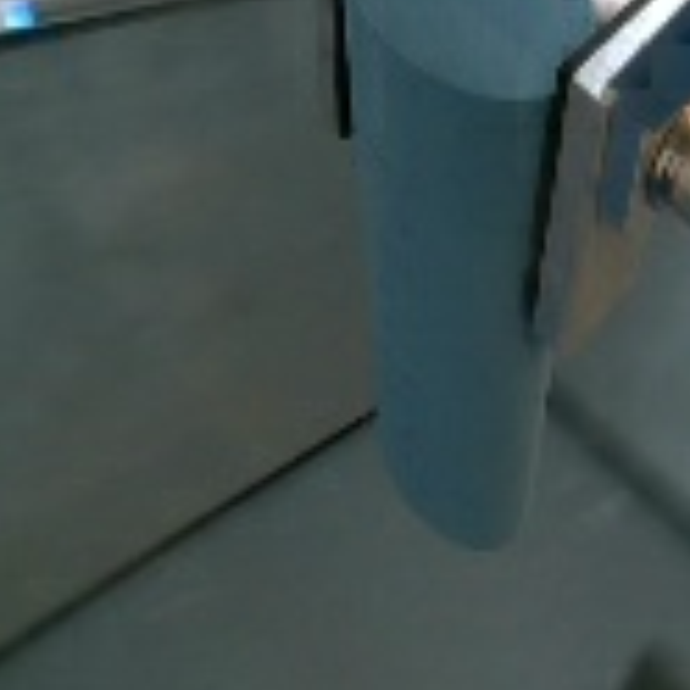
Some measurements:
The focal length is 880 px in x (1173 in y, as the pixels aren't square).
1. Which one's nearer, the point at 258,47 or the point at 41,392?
point at 41,392
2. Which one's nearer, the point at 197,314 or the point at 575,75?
point at 575,75
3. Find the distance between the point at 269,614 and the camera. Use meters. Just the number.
0.462
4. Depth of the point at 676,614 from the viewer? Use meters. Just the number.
0.499
